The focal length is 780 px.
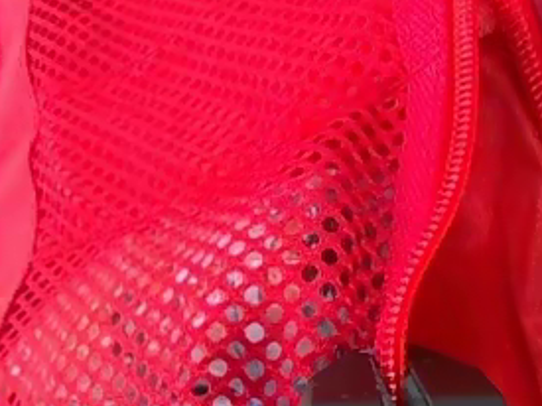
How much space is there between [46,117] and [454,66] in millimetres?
89

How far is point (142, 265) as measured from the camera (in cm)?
12.0

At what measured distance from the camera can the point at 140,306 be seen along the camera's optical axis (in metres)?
0.117

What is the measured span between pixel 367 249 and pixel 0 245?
0.094m

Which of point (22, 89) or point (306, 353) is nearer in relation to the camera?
point (306, 353)

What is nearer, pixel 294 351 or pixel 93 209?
pixel 294 351

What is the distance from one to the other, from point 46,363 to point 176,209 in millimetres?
34

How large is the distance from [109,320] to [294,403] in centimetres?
3.7

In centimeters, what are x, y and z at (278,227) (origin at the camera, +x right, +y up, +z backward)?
(0.1, -0.4, -10.8)

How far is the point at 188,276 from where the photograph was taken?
0.112 metres

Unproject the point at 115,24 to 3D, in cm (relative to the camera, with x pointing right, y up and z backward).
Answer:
(-3.1, 3.5, -16.2)

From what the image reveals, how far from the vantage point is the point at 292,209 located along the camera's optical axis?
4.29 inches

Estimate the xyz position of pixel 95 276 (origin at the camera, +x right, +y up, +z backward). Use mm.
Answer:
(-29, -12, -128)

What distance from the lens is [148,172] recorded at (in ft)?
0.463

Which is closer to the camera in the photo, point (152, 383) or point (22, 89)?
point (152, 383)

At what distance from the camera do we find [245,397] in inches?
4.02

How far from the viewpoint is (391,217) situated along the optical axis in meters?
0.106

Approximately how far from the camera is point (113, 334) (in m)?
0.119

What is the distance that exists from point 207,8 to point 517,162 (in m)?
0.067

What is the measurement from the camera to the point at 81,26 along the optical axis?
165 mm
